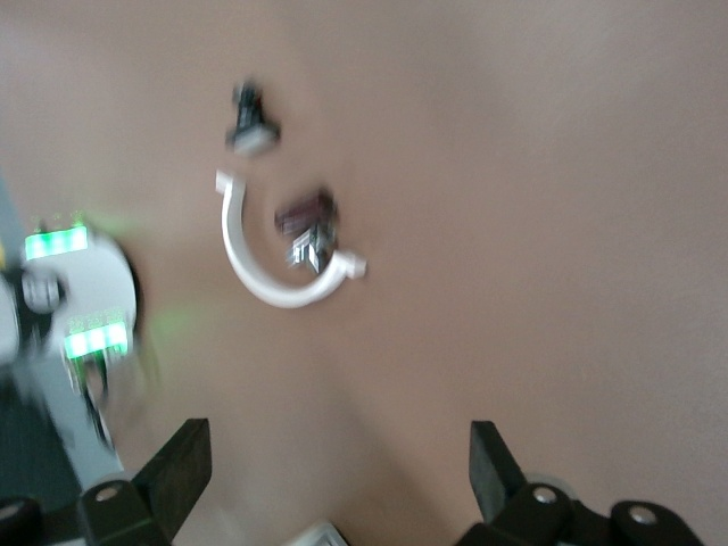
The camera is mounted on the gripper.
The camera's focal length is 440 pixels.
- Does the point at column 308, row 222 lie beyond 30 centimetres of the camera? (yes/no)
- yes
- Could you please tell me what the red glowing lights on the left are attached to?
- The lights are green, on a white rounded device
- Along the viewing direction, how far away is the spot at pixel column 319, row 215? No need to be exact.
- 43 centimetres
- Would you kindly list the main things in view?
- White curved piece, two small blurry dark objects, device with lit panels, black gripper fingers, tan surface
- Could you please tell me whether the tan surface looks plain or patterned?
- Plain, without a pattern
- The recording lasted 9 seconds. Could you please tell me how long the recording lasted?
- The recording lasted 9 seconds.
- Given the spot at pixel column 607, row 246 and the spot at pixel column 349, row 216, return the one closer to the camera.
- the spot at pixel column 607, row 246
